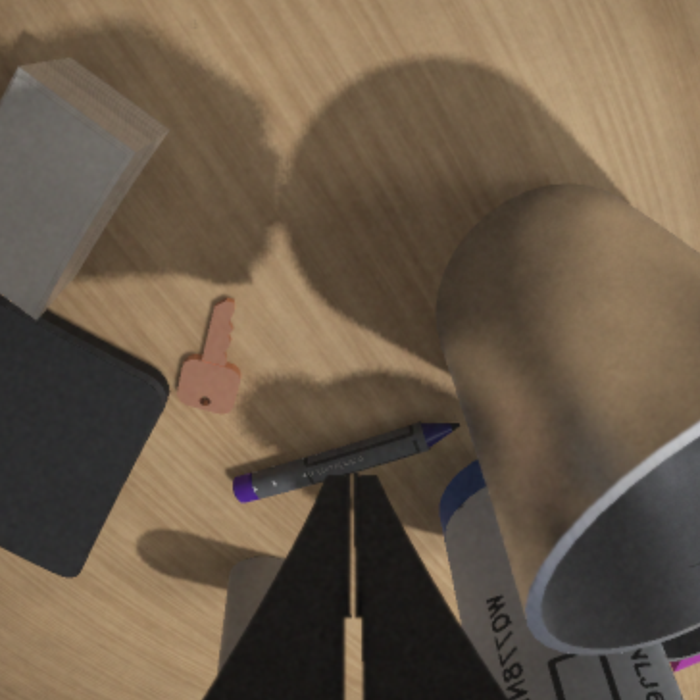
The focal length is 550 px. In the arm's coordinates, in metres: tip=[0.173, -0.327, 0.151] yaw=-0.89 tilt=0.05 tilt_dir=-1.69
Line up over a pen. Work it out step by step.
Pen: at (341, 460)
Spot straight below the gripper: (342, 326)
Gap right in the image ≈ -0.001 m
Gap up in the image ≈ -0.049 m
Image right, in the arm's axes = (cos(yaw), sin(yaw)) = (cos(-0.89), sin(-0.89)) = (0.629, -0.777)
Image up, in the arm's axes = (-sin(yaw), cos(yaw)) = (0.777, 0.629)
Move = gap right × image right + gap up × image up = -0.001 × (0.629, -0.777) + (-0.049) × (0.777, 0.629) = (-0.039, -0.030) m
New position = tip + move = (0.173, -0.327) + (-0.039, -0.030) = (0.134, -0.357) m
Distance to move = √((-0.039)² + (-0.030)²) = 0.049 m
Lined up to begin with (within 0.02 m)? 0.049 ≥ 0.02, so no
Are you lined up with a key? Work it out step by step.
Key: at (212, 368)
Spot straight below the gripper: (342, 326)
Gap right in the image ≈ -0.043 m
Gap up in the image ≈ -0.012 m
Image right, in the arm's axes = (cos(yaw), sin(yaw)) = (cos(-0.89), sin(-0.89)) = (0.629, -0.777)
Image up, in the arm's axes = (-sin(yaw), cos(yaw)) = (0.777, 0.629)
Move = gap right × image right + gap up × image up = -0.043 × (0.629, -0.777) + (-0.012) × (0.777, 0.629) = (-0.036, 0.026) m
New position = tip + move = (0.173, -0.327) + (-0.036, 0.026) = (0.137, -0.301) m
Distance to move = √((-0.036)² + 0.026²) = 0.044 m
Lined up (within 0.02 m)? 0.044 ≥ 0.02, so no
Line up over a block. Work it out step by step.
Block: at (47, 181)
Spot straight below the gripper: (342, 326)
Gap right in the image ≈ -0.070 m
Gap up in the image ≈ 0.060 m
Image right, in the arm's axes = (cos(yaw), sin(yaw)) = (cos(-0.89), sin(-0.89)) = (0.629, -0.777)
Image up, in the arm's axes = (-sin(yaw), cos(yaw)) = (0.777, 0.629)
Move = gap right × image right + gap up × image up = -0.070 × (0.629, -0.777) + 0.060 × (0.777, 0.629) = (0.003, 0.092) m
New position = tip + move = (0.173, -0.327) + (0.003, 0.092) = (0.176, -0.235) m
Distance to move = √(0.003² + 0.092²) = 0.092 m
Lined up to begin with (within 0.02 m)? 0.092 ≥ 0.02, so no
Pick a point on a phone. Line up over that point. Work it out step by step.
Phone: at (49, 435)
Spot straight below the gripper: (342, 326)
Gap right in the image ≈ -0.111 m
Gap up in the image ≈ -0.039 m
Image right, in the arm's axes = (cos(yaw), sin(yaw)) = (cos(-0.89), sin(-0.89)) = (0.629, -0.777)
Image up, in the arm's axes = (-sin(yaw), cos(yaw)) = (0.777, 0.629)
Move = gap right × image right + gap up × image up = -0.111 × (0.629, -0.777) + (-0.039) × (0.777, 0.629) = (-0.100, 0.062) m
New position = tip + move = (0.173, -0.327) + (-0.100, 0.062) = (0.073, -0.265) m
Distance to move = √((-0.100)² + 0.062²) = 0.118 m
Lined up to begin with (within 0.02 m)? 0.118 ≥ 0.02, so no
